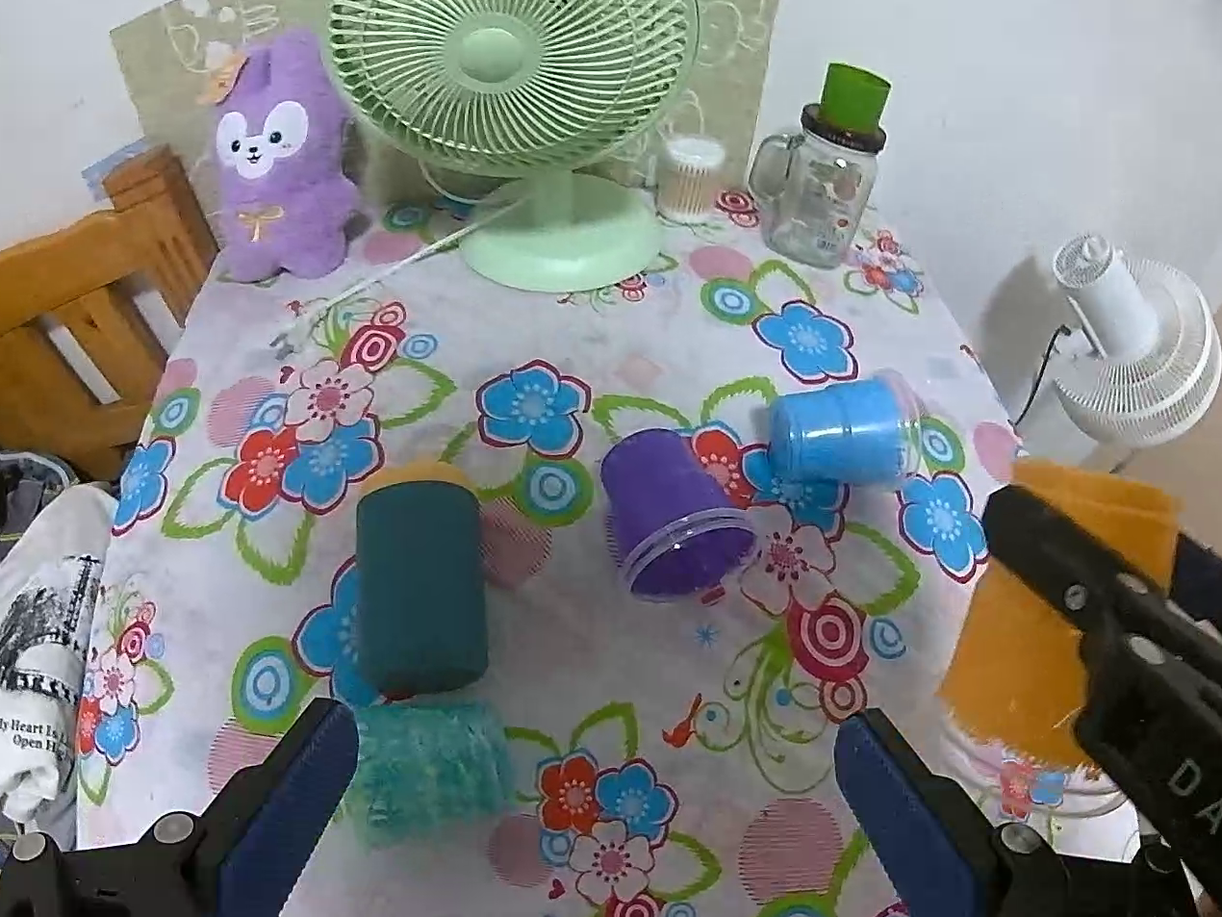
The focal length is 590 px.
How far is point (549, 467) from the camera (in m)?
0.359
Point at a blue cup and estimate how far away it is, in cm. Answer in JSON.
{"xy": [845, 432], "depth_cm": 31.4}
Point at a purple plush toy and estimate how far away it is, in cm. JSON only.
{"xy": [289, 201], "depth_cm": 38.1}
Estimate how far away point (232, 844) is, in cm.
6.4
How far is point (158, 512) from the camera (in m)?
0.339
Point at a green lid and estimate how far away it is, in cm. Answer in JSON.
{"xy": [855, 92], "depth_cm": 32.2}
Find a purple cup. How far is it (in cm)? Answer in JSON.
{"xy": [674, 531], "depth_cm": 26.3}
